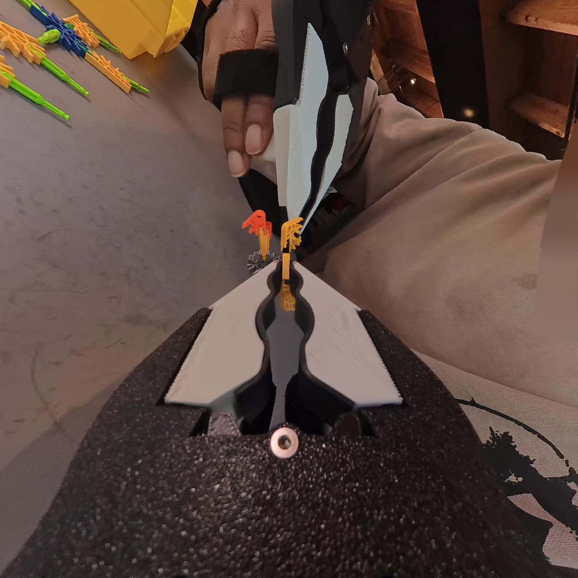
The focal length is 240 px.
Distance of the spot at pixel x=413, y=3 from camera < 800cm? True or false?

True

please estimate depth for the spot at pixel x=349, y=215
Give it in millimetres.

~435mm

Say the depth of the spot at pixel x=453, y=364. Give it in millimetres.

~222mm

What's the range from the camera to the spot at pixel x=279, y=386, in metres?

~0.213m

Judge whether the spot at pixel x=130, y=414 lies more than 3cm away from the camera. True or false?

True

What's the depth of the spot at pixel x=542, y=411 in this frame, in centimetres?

~17.4cm

